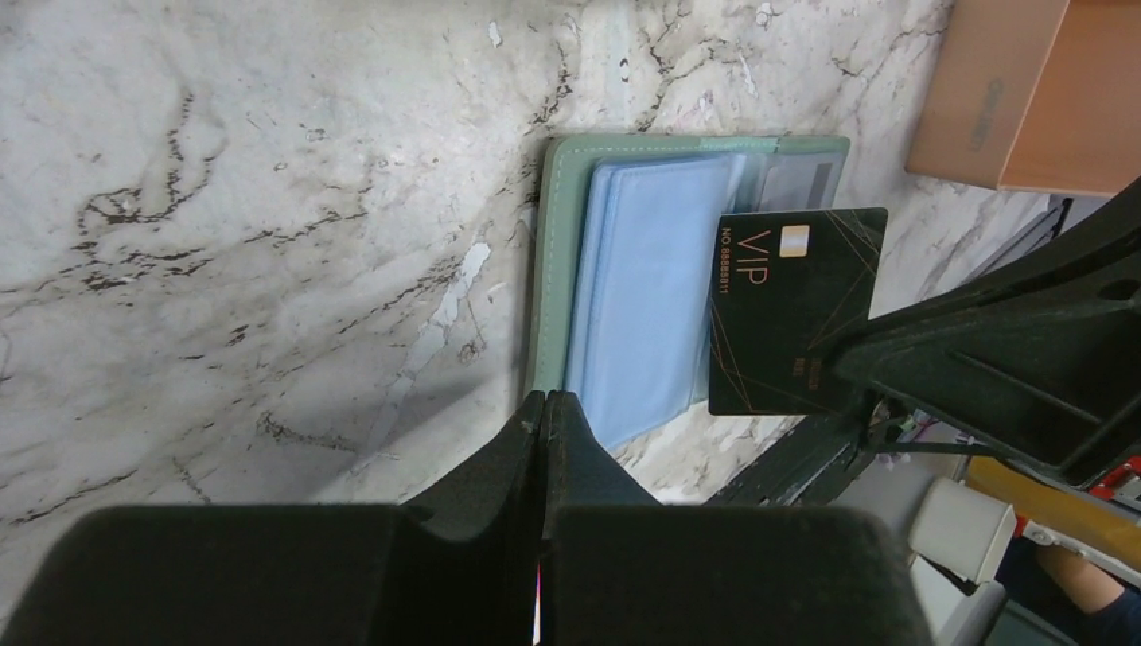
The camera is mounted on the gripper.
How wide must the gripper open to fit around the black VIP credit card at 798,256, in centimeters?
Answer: The black VIP credit card at 798,256: about 5.4 centimeters.
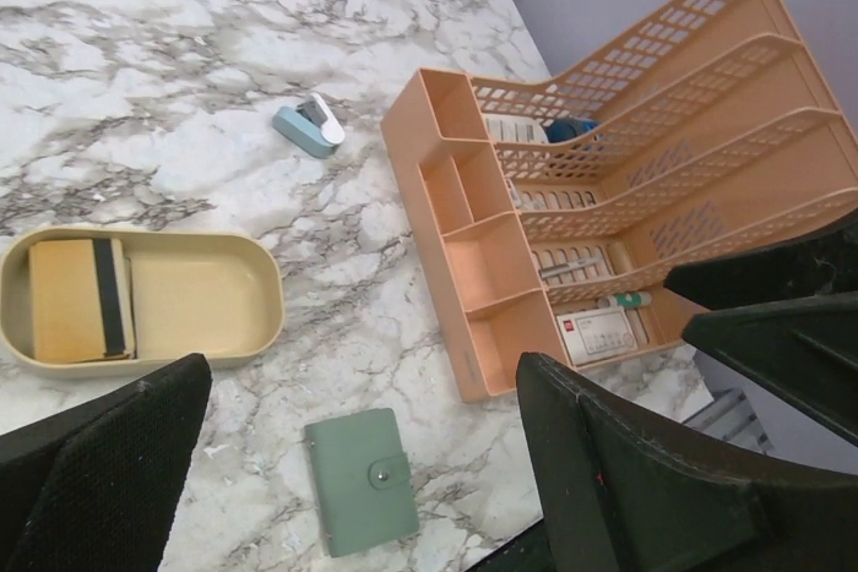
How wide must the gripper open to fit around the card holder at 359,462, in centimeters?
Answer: The card holder at 359,462: about 8.0 centimeters.
